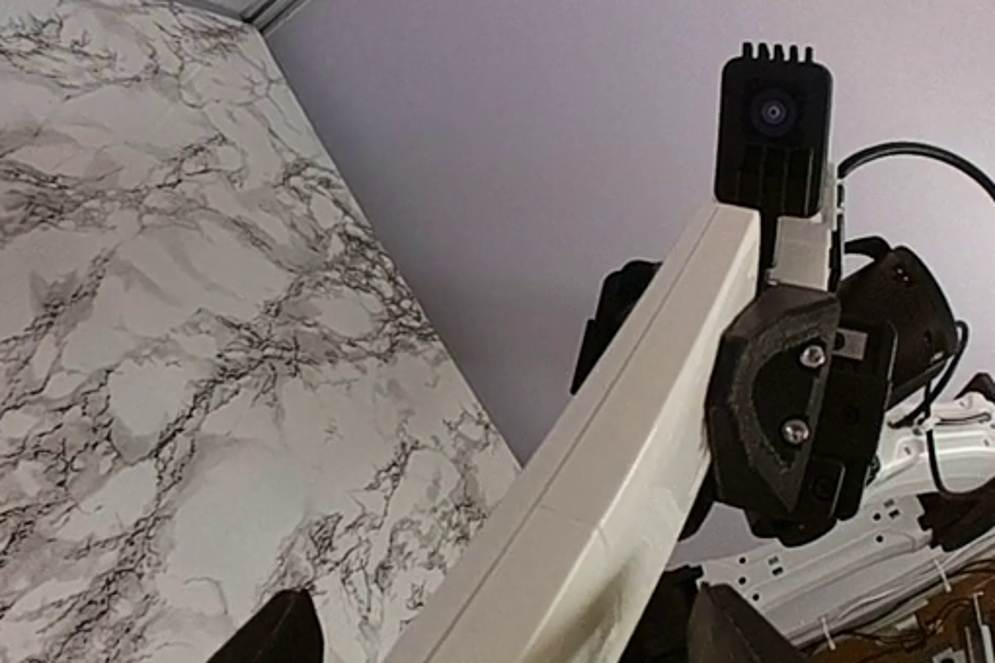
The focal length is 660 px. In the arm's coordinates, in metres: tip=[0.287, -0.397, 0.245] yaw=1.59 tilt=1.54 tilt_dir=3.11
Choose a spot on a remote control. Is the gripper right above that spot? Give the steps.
Remote control: pixel (615, 476)
Where the gripper would land: (504, 624)
Gap right in the picture ≈ -0.012 m (measured in the arm's xy plane; from this camera angle, the point appears right of the landing spot)
Gap up in the picture ≈ 0.007 m
Picture right, in the arm's axes = (cos(yaw), sin(yaw)) = (cos(1.59), sin(1.59)) = (-0.019, 1.000)
Picture up, in the arm's axes = (-sin(yaw), cos(yaw)) = (-1.000, -0.019)
Move = gap right × picture right + gap up × picture up = -0.012 × (-0.019, 1.000) + 0.007 × (-1.000, -0.019) = (-0.007, -0.012) m
Target = tip + move = (0.287, -0.397) + (-0.007, -0.012) = (0.280, -0.409) m
Distance to move = √((-0.007)² + (-0.012)²) = 0.014 m
Lined up (within 0.02 m)? 0.014 < 0.02, so yes
